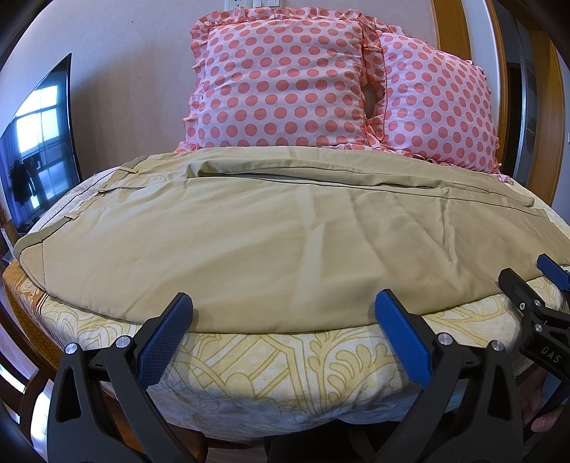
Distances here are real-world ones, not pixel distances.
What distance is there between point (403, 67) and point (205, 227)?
0.584 meters

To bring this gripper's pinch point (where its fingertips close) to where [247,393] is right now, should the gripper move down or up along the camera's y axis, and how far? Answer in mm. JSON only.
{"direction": "down", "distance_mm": 35}

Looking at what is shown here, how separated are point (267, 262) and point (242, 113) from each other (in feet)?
1.368

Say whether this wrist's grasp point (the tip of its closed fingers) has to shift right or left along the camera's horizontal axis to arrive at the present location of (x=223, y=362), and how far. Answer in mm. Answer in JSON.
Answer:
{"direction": "left", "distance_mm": 29}

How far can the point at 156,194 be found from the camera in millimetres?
245

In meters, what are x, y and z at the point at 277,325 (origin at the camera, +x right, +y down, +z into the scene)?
(-0.004, 0.047, 0.103)

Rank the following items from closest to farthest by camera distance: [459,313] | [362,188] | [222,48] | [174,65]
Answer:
1. [459,313]
2. [362,188]
3. [222,48]
4. [174,65]

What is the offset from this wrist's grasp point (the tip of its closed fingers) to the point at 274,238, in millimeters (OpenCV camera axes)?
(-8, -30, 37)

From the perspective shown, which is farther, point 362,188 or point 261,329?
point 362,188

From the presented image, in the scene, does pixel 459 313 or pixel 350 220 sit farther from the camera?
pixel 350 220

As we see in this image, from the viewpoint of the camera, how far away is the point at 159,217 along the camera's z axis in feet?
0.649

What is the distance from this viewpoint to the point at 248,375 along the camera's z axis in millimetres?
82

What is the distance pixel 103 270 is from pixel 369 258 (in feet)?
0.673

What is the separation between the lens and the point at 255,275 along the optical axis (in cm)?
13.4

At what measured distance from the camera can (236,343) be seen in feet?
0.316

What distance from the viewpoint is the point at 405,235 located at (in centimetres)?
16.6

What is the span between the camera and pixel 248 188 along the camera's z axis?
25.6 centimetres

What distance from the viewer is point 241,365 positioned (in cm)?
8.6

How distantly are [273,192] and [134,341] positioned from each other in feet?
0.675

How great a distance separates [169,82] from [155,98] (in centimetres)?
7.6

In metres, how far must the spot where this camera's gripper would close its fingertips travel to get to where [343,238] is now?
0.064

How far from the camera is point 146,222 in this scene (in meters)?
0.190

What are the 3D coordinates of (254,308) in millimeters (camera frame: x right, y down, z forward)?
(-16, 41, 111)

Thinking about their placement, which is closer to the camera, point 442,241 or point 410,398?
point 410,398

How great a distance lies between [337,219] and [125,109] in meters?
0.813

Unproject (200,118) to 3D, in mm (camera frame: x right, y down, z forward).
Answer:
(-206, -276, 456)

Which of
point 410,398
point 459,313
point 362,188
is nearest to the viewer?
point 410,398
